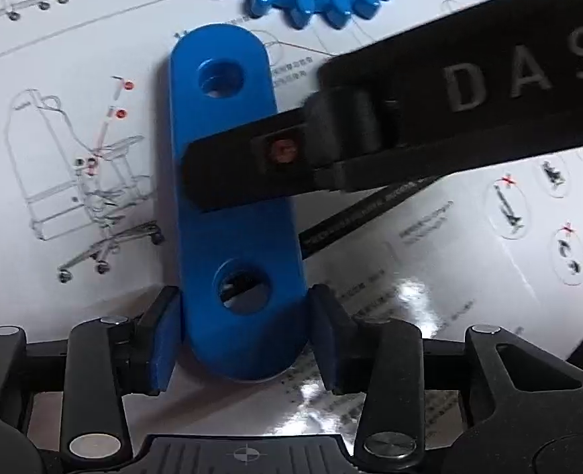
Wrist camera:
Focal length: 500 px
Q1. Camera-to-spot at (x=84, y=187) range?
1. 0.34 m 2. 0.70 m 3. 1.41 m 4. 0.17 m
A1. 4

Q2. What is the depth value of the spot at (x=528, y=333)?
1. 0.06 m 2. 0.12 m 3. 0.21 m 4. 0.38 m
A2. 3

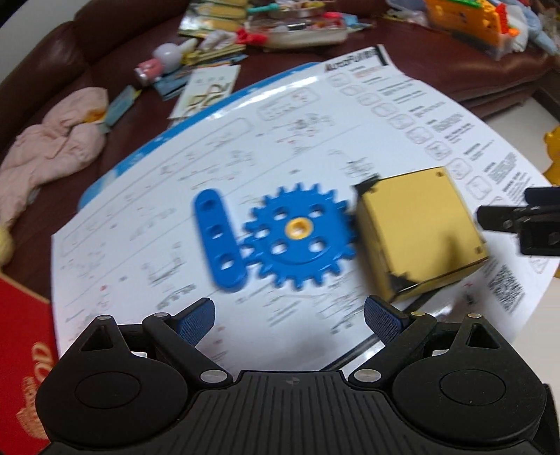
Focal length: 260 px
Q3. Camera-to-spot at (x=450, y=279) range?
1. 0.20 m 2. 0.35 m 3. 0.11 m
A3. 1

Q4. What is the depth value of the spot at (x=384, y=242)?
1. 0.10 m 2. 0.20 m 3. 0.04 m 4. 0.02 m
A4. 2

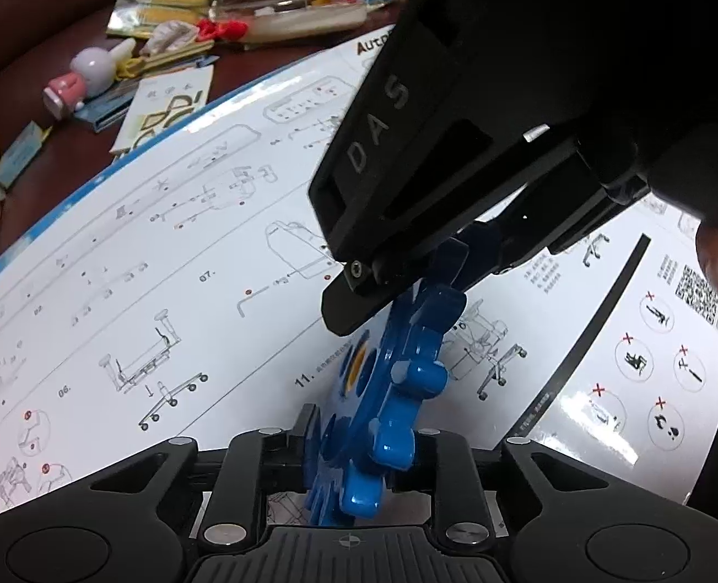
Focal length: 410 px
Q5. Camera-to-spot at (x=148, y=240) range?
1. 0.49 m 2. 0.30 m 3. 0.78 m 4. 1.26 m
A5. 2

Q6. What is the depth value of the spot at (x=525, y=504)?
1. 0.04 m 2. 0.07 m
A6. 2

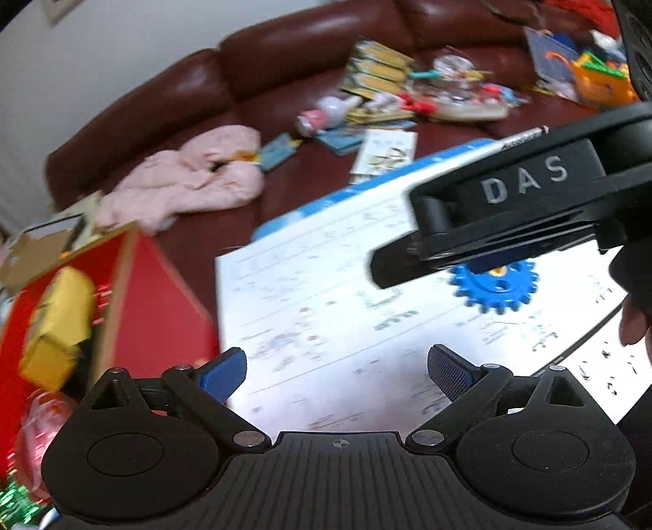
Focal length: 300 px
Q7. Camera-to-spot at (x=255, y=193) range?
1. 0.76 m 2. 2.78 m 3. 1.45 m 4. 0.39 m
A7. 1

Q8. What is the depth value of the spot at (x=377, y=411)?
1. 1.08 m 2. 0.31 m 3. 0.71 m 4. 0.47 m
A8. 2

